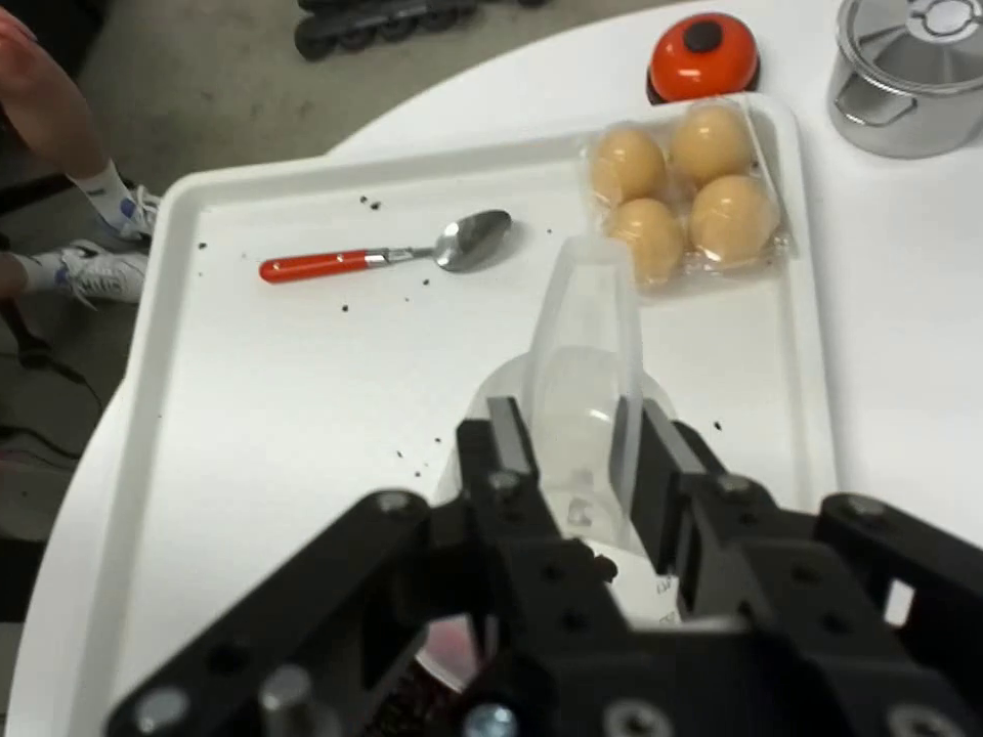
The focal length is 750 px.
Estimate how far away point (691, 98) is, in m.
0.49
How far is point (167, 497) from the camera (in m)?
0.52
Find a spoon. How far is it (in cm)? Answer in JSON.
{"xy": [349, 261], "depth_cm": 52.6}
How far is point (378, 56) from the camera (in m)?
1.67
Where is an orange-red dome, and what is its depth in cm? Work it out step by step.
Pixel: (718, 77)
Edges: (649, 64), (755, 48)
Span in the image = √((755 − 649)² + (64 − 48)²) = 107 px
Physical span ≈ 6.5 cm
Distance from the camera = focal length × physical span ÷ span in the image = 750 × 6.5 ÷ 107 = 45.6 cm
